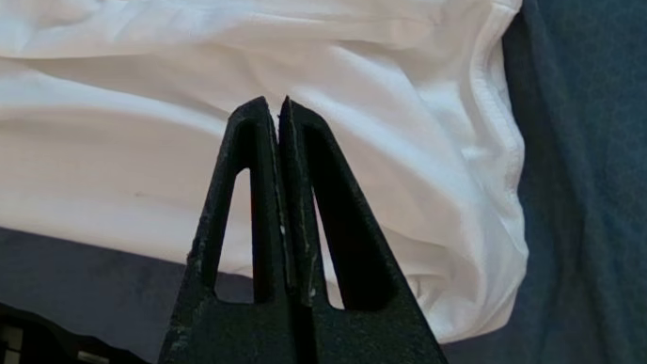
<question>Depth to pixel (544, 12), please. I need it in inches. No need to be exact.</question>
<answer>Its depth is about 14 inches.</answer>
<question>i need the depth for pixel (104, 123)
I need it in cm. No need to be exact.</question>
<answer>About 35 centimetres from the camera.</answer>
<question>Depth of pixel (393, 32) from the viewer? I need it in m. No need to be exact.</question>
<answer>Estimated at 0.34 metres.</answer>
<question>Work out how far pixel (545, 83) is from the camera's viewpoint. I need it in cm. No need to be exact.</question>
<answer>It's 36 centimetres away.</answer>
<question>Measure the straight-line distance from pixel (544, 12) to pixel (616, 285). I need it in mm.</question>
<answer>Estimated: 156 millimetres.</answer>
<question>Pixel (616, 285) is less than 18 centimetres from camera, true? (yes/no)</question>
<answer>no</answer>
